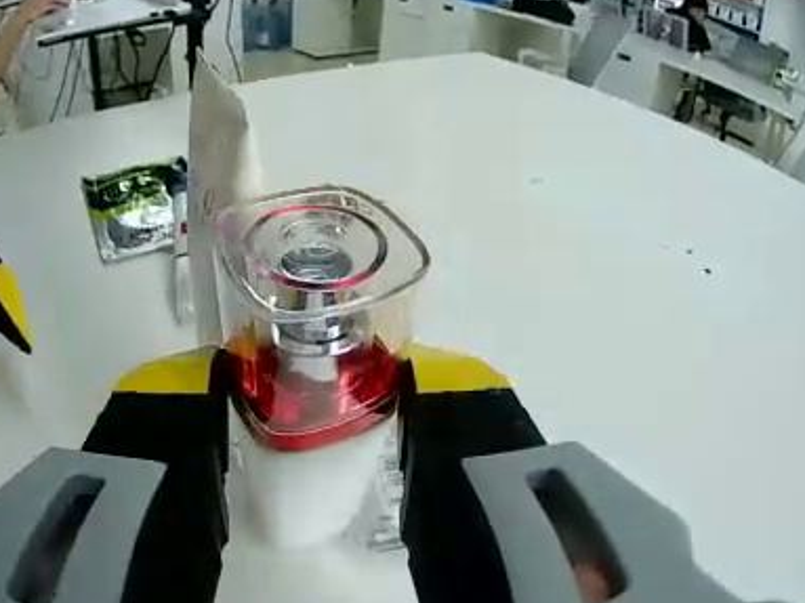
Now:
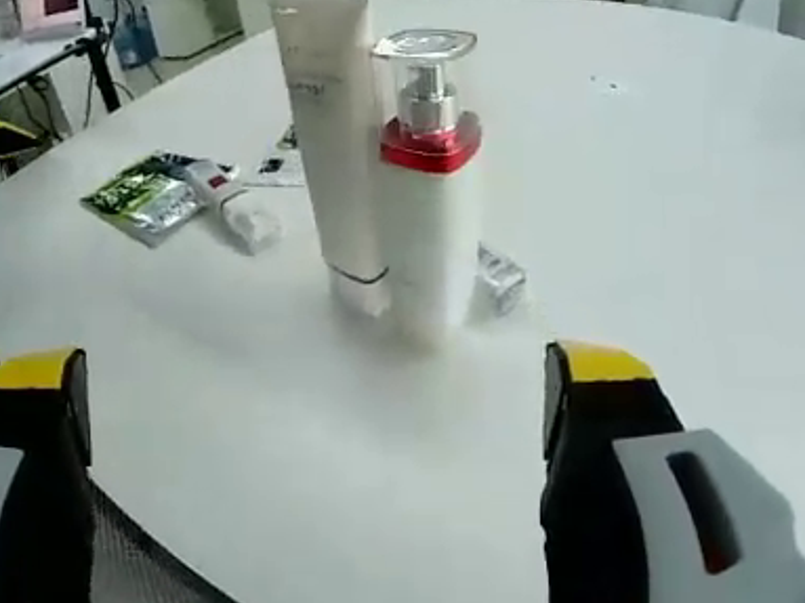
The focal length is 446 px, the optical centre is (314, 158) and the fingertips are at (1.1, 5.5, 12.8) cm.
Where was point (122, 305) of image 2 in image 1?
[41, 310]
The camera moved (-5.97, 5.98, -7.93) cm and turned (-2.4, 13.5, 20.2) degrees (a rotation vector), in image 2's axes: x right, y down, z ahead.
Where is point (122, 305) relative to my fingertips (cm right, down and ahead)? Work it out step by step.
In image 1: (41, 310)
Lens distortion: too large to triangulate
Depth ≈ 30.1 cm
Right of the camera ≈ -14.5 cm
Down from the camera ≈ 11.1 cm
From the fingertips = (right, down, depth) − fingertips = (-14.5, 11.1, 30.1) − (1.1, 5.5, 12.8) = (-15.6, 5.6, 17.3) cm
If I closed now, would that point be between the fingertips? no
